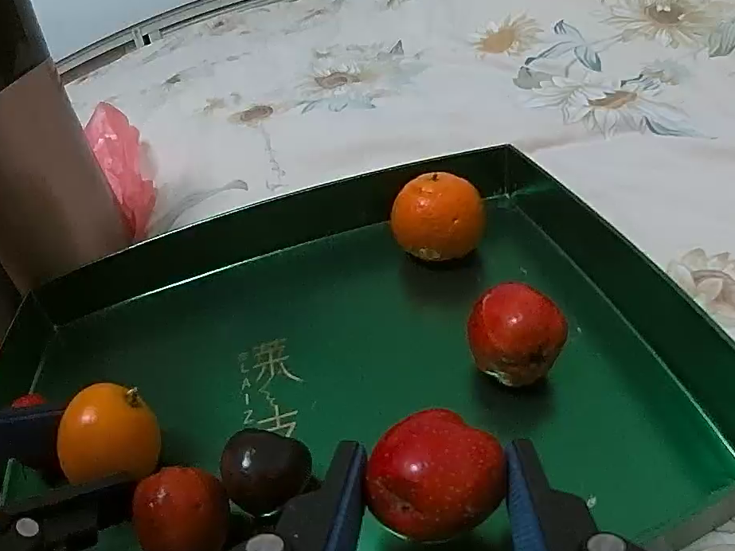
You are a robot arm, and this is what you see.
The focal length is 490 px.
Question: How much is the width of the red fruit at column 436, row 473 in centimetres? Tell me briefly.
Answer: Just about 3.1 centimetres.

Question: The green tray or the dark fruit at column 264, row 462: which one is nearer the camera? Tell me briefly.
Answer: The dark fruit, by the look of it.

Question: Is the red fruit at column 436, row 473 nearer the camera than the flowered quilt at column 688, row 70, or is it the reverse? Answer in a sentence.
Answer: The red fruit is nearer.

